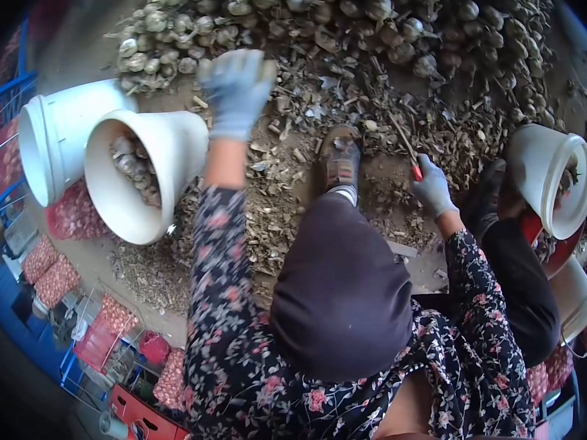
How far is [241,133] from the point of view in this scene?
314 mm

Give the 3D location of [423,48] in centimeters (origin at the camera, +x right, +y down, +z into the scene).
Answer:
(26.3, -36.0, 30.5)

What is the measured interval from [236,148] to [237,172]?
1.41 inches

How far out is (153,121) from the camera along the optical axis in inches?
13.33

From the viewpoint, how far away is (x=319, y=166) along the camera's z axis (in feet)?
1.71

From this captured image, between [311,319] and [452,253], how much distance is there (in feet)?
1.04

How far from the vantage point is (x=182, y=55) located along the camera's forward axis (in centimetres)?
39.3

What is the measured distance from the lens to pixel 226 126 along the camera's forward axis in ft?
1.01

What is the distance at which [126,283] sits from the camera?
3.556 feet

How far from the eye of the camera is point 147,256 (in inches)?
34.48

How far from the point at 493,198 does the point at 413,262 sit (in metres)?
0.34

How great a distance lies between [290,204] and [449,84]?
526mm

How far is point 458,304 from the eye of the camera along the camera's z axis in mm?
281

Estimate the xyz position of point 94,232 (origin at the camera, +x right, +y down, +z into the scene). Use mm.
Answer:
(-1090, 57, 870)

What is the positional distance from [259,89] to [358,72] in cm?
25.4

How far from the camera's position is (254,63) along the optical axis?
261 millimetres

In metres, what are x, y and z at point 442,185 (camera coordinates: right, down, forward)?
(0.291, -0.070, 0.370)
